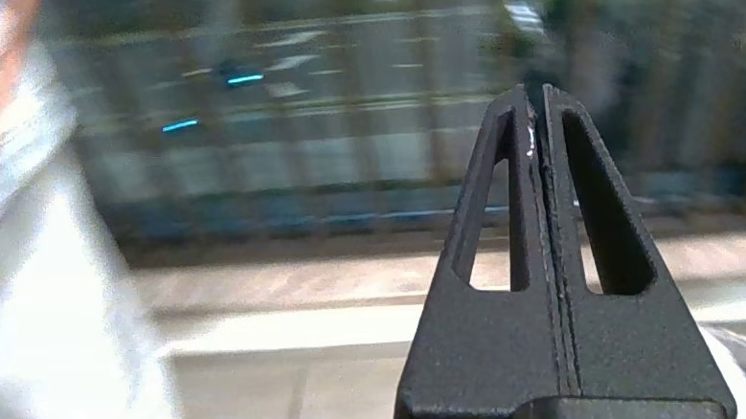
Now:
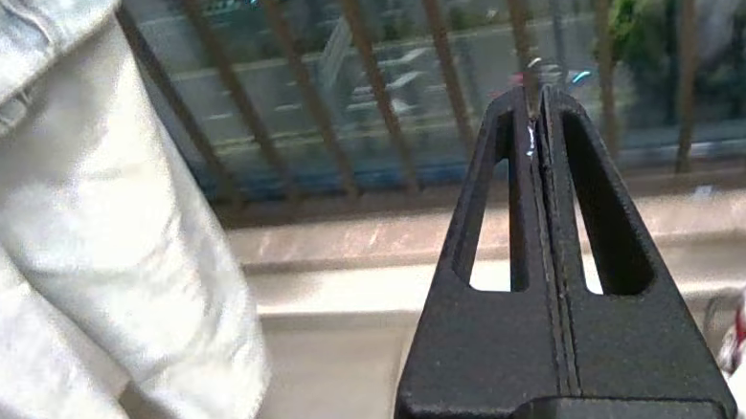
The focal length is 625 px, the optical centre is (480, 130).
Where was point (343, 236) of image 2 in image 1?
[252, 280]
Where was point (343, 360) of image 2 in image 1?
[246, 393]
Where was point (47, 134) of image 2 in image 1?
out of view
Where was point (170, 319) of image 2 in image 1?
[98, 395]
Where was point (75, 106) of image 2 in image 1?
[18, 215]
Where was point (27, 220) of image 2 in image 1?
out of view
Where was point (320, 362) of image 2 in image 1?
[223, 396]
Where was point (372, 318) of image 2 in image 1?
[275, 352]
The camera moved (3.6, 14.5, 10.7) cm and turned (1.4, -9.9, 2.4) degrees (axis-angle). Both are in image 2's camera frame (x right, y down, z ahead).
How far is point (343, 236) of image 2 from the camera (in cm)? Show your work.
In image 1: (252, 280)
Lens distortion: small
Without the rotation = (252, 280) rotated by (-1.4, 9.9, -2.4) degrees = (374, 296)
Shift in y = 296 − 236 = 60 px
Pixels from centre = 296 − 130 = 166 px
Depth = (focal length × move down − pixels from centre × move ahead) ÷ shift = (625 × 14.5 − 166 × 10.7) ÷ 60 = (9062.5 − 1776.2) ÷ 60 = 7286.3 ÷ 60 = 121.4 cm
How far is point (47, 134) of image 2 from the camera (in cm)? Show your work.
In image 1: out of view, so can't triangulate
Estimated depth ≈ 58.1 cm
